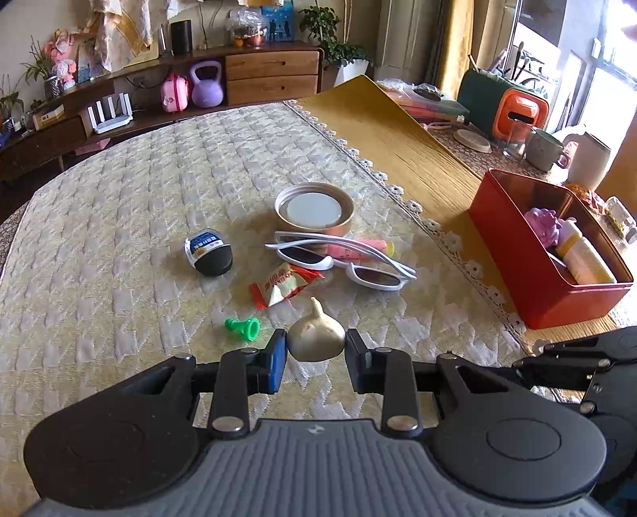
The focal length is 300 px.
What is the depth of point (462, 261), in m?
0.283
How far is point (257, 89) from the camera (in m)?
1.400
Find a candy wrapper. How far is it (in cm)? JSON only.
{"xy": [281, 286], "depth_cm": 23.2}
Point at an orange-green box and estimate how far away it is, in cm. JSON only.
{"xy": [514, 107], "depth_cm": 46.7}
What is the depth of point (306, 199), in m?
0.301
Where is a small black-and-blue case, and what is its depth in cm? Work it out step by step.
Pixel: (209, 255)
Opposite edges: (189, 264), (229, 244)
Apparent size = √((229 - 189)² + (264 - 244)²) = 45 px
Physical size ≈ 4.0 cm
Distance = focal length × physical size / apparent size = 300 × 4.0 / 45 = 26.7 cm
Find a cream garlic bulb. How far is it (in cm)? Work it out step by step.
Pixel: (315, 338)
Opposite edges: (292, 356), (333, 318)
Apparent size = √((333 - 292)² + (356 - 318)²) = 56 px
Physical size ≈ 2.8 cm
Distance = focal length × physical size / apparent size = 300 × 2.8 / 56 = 15.0 cm
